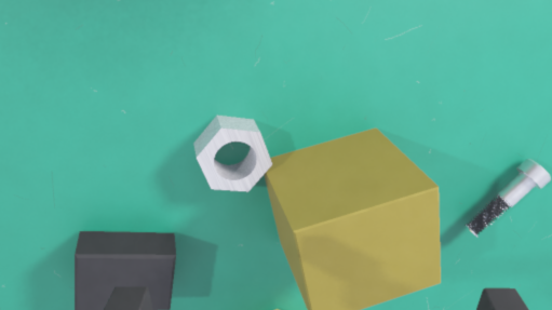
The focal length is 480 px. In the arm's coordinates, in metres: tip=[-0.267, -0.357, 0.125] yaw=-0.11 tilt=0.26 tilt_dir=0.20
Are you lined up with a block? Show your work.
Block: at (354, 223)
Spot straight below the gripper: (242, 132)
Offset right in the image ≈ 0.038 m
Offset up in the image ≈ -0.023 m
Image right, in the arm's axes = (cos(yaw), sin(yaw)) = (cos(-0.11), sin(-0.11)) = (0.994, -0.110)
Image up, in the arm's axes = (-sin(yaw), cos(yaw)) = (0.110, 0.994)
Move = offset right × image right + offset up × image up = 0.038 × (0.994, -0.110) + (-0.023) × (0.110, 0.994) = (0.035, -0.027) m
Target = tip + move = (-0.267, -0.357) + (0.035, -0.027) = (-0.232, -0.384) m
Distance to move = √(0.035² + (-0.027)²) = 0.044 m
Lined up (within 0.02 m)? 0.044 ≥ 0.02, so no
